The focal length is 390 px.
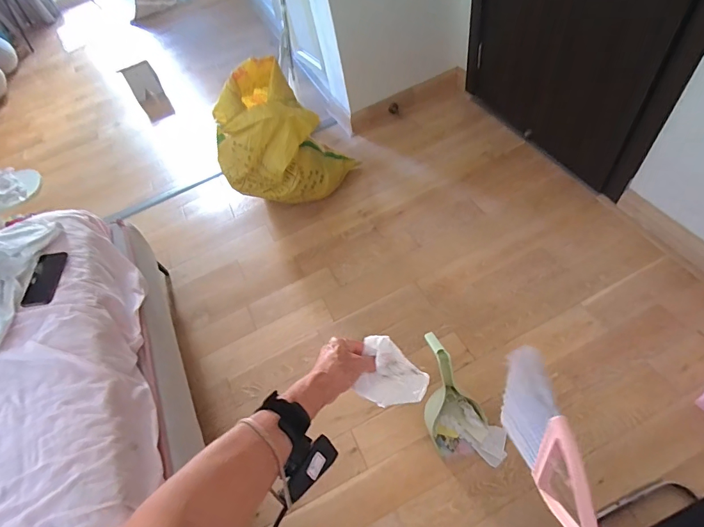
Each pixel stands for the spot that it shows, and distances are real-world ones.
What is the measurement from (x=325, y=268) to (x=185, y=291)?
58.4 centimetres

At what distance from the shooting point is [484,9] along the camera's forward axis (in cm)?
163.8

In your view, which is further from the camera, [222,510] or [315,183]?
[315,183]

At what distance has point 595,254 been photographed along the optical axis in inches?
54.13

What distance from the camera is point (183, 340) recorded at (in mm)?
1508

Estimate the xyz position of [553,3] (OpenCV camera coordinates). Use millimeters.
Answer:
(691, -891, 1346)

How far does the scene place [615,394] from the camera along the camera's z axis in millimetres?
1128

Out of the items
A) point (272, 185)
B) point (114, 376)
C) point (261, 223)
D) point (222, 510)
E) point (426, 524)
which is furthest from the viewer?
point (261, 223)

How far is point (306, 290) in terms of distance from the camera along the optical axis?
1492 millimetres

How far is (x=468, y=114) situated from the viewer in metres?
1.884

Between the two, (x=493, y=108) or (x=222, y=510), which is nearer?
(x=222, y=510)

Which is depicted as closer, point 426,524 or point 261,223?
point 426,524

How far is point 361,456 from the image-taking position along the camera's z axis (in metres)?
1.159

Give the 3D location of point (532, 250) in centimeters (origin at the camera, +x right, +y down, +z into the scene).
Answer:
(66.4, -4.8, 144.4)

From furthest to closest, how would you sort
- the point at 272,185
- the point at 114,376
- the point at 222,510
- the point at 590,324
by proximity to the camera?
the point at 272,185 > the point at 590,324 > the point at 114,376 > the point at 222,510

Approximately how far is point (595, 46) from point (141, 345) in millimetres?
1681

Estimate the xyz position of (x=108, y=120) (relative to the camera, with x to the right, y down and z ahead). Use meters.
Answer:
(-1.506, -0.885, 2.431)

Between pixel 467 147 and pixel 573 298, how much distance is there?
846 millimetres

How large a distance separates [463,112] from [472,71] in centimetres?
19.6

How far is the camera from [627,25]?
1154 mm

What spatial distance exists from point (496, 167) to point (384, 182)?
48.9 cm

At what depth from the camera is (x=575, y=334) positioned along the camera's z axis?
123.0 centimetres

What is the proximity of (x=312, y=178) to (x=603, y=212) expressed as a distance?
1.108 m
